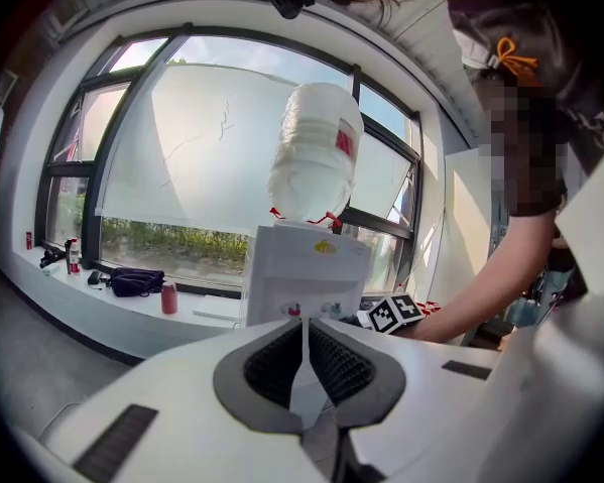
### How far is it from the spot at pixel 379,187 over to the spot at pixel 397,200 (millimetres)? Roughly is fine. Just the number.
310

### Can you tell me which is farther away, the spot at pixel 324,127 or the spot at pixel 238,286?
spot at pixel 238,286

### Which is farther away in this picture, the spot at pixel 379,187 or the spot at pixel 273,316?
spot at pixel 379,187

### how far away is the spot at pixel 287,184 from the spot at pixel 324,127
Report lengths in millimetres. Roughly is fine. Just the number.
182

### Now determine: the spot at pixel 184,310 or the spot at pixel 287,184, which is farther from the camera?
spot at pixel 184,310

